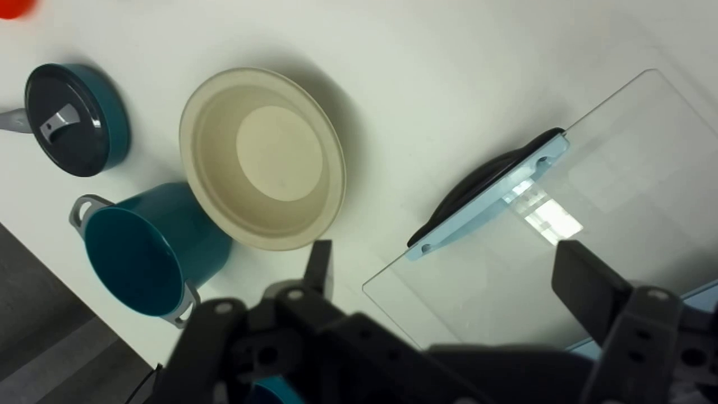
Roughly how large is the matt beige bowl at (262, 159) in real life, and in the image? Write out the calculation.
Actual size ~ 15.2 cm
Edges: (220, 73), (305, 244)
Apparent size = sqrt((305 - 220)**2 + (244 - 73)**2) = 191 px
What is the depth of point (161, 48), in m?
0.375
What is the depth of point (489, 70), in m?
0.287
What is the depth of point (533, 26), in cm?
26.9
